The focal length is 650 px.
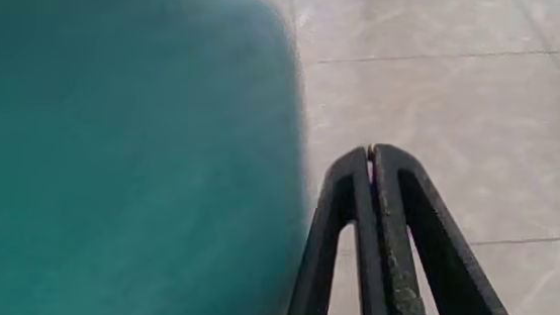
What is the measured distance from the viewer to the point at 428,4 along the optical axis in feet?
5.820

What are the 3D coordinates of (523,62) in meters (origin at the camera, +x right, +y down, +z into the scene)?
(0.584, -0.227, 1.532)

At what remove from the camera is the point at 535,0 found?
1751mm

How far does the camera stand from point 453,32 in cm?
165.0

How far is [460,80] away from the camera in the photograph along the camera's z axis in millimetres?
1486

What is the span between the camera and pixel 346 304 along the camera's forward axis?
3.005 ft

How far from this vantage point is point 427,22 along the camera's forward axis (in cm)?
169.5

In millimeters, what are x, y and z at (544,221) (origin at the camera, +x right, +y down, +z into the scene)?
(467, 114, 1114)

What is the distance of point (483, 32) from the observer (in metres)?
1.641

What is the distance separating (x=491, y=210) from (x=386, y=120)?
0.326m

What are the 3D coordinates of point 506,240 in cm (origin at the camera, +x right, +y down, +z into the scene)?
(39.0, 14.4, 108.5)

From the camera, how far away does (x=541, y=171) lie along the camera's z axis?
1.222 meters

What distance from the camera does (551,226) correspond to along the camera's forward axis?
3.620ft
